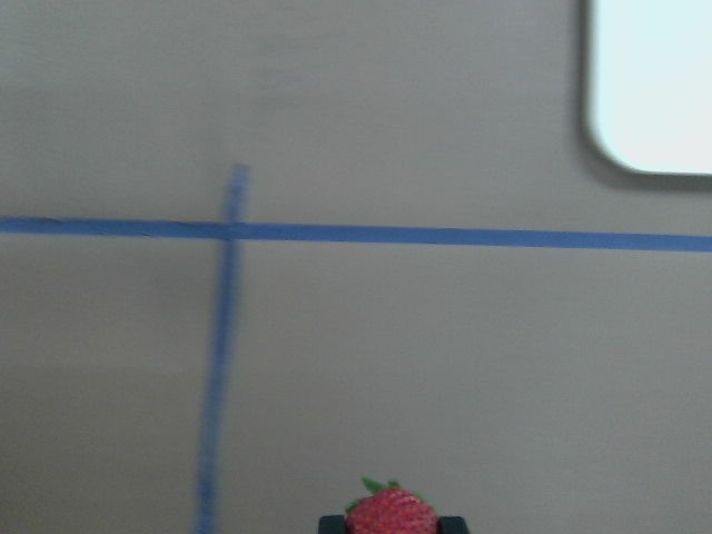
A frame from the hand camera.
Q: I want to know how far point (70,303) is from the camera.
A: 11.2 inches
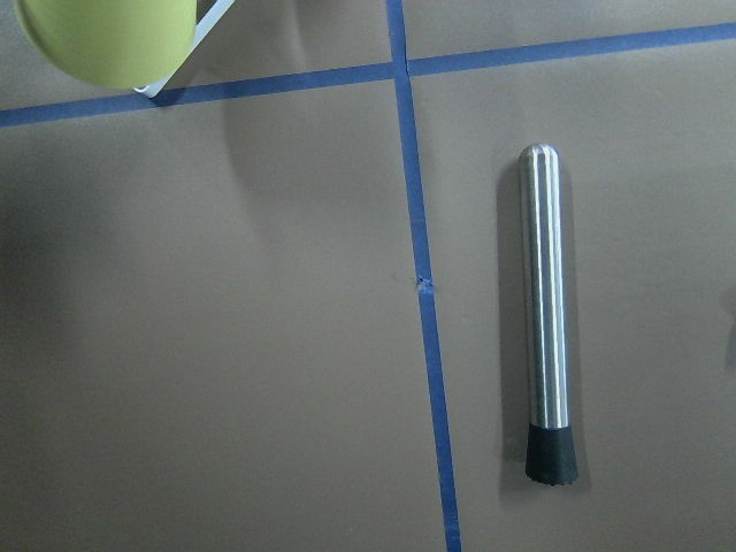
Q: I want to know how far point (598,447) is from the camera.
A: 14.0 inches
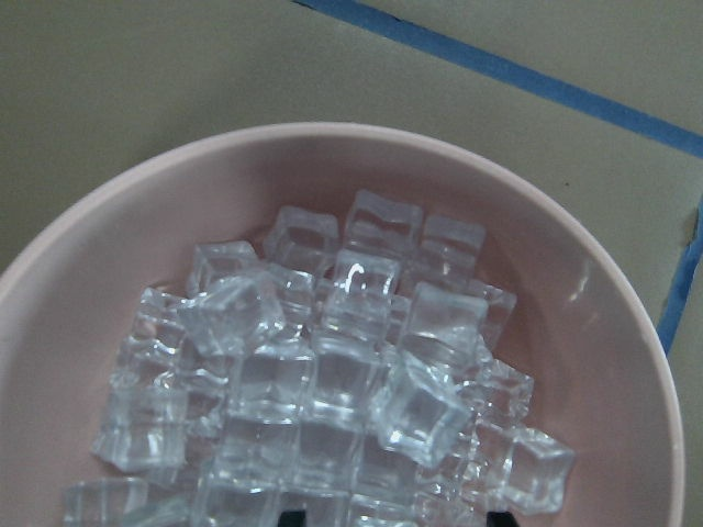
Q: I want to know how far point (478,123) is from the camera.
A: 9.2 inches
